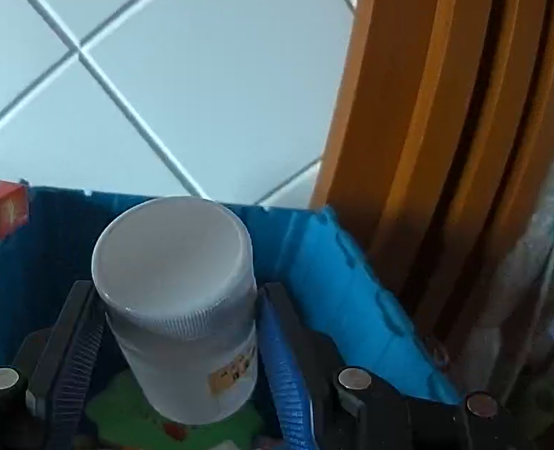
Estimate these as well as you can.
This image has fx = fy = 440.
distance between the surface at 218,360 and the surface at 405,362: 314 mm.
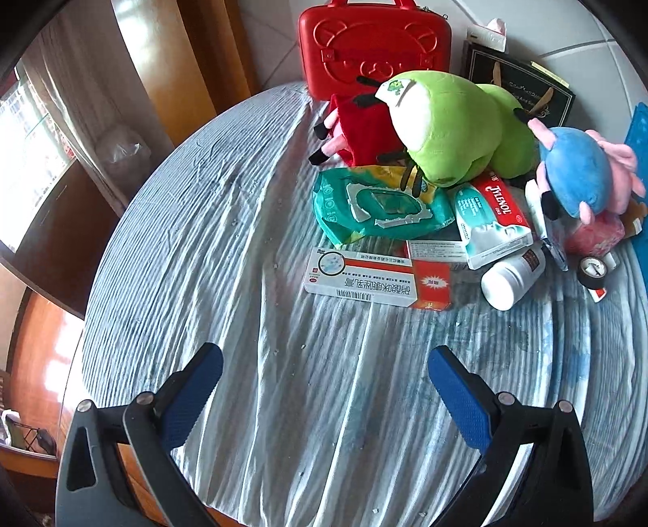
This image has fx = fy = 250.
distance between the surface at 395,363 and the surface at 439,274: 87 mm.
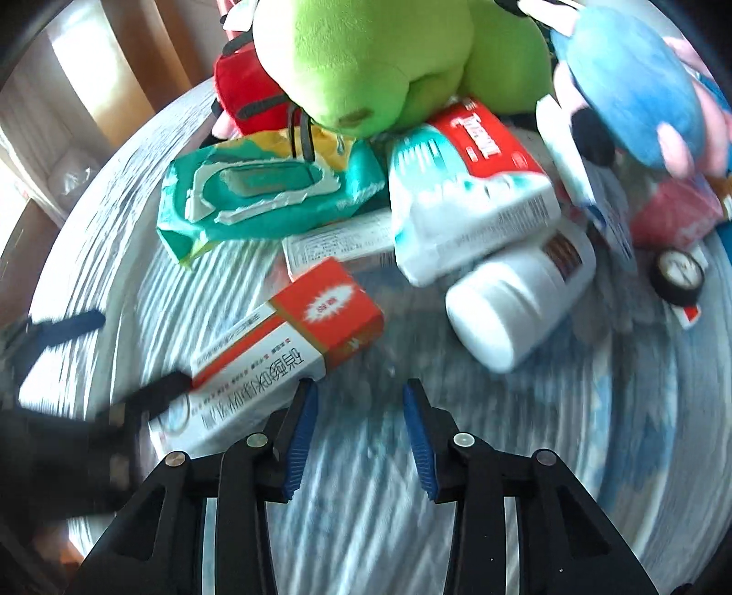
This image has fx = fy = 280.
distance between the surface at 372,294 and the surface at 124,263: 232 mm.
